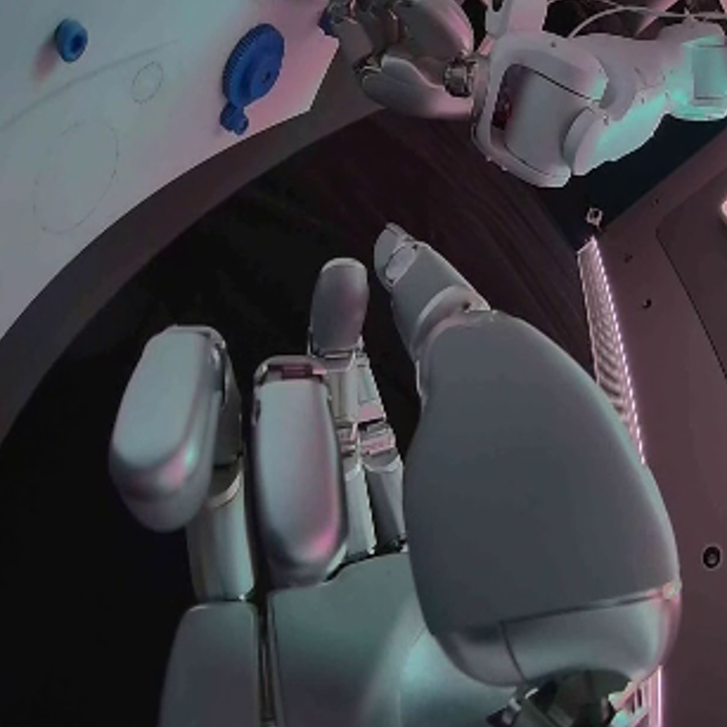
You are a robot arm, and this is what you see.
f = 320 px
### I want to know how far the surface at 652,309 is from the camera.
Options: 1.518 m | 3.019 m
1.518 m

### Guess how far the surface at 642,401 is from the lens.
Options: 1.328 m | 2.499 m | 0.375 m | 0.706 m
1.328 m

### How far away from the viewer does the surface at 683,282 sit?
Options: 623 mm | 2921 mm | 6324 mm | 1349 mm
1349 mm

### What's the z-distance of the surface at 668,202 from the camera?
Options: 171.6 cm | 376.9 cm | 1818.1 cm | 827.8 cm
171.6 cm

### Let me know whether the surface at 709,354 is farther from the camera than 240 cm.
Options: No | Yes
No

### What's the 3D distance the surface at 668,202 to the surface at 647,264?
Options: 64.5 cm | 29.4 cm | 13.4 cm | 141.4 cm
64.5 cm

